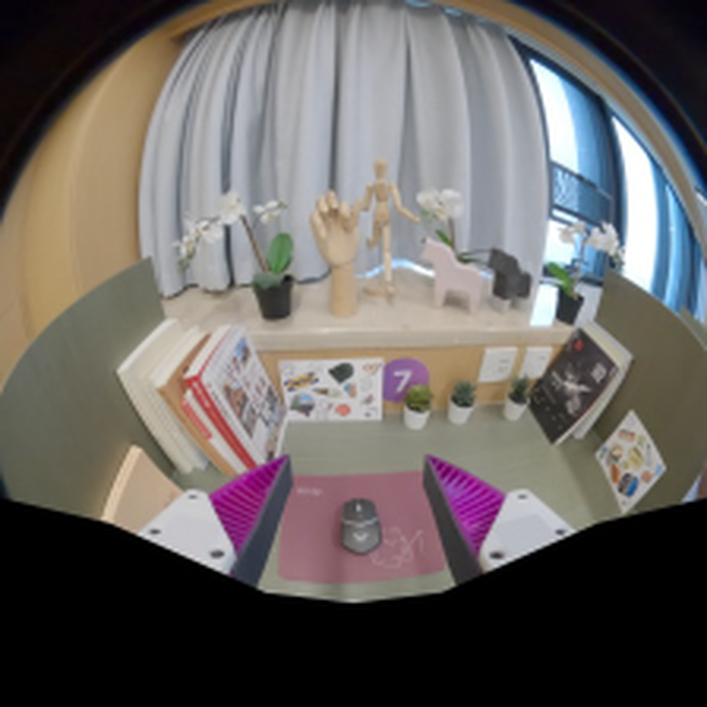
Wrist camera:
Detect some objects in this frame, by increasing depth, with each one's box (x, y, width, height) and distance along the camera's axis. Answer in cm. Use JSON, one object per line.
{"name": "black computer mouse", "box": [341, 499, 41, 57], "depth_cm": 35.0}
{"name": "pink mouse pad", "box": [278, 470, 170, 114], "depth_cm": 35.5}
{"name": "book", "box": [152, 331, 94, 146], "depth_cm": 36.0}
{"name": "book", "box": [202, 328, 82, 136], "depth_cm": 42.9}
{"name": "book", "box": [117, 319, 82, 154], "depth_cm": 44.9}
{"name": "wooden hand model", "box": [309, 193, 51, 123], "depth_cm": 47.4}
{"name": "book", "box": [530, 328, 89, 117], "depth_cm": 48.5}
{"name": "white potted orchid", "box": [177, 189, 117, 130], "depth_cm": 52.2}
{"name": "wooden mannequin figure", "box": [360, 158, 60, 139], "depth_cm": 53.3}
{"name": "pink horse figurine", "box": [420, 240, 63, 76], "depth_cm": 55.5}
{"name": "small potted plant", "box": [505, 376, 25, 44], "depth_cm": 56.1}
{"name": "small potted plant", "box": [404, 385, 28, 44], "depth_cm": 56.5}
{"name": "small potted plant", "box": [448, 382, 29, 44], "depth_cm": 56.7}
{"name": "sticker sheet", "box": [278, 360, 107, 63], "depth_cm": 57.8}
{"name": "purple round sticker", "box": [382, 360, 47, 44], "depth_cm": 58.3}

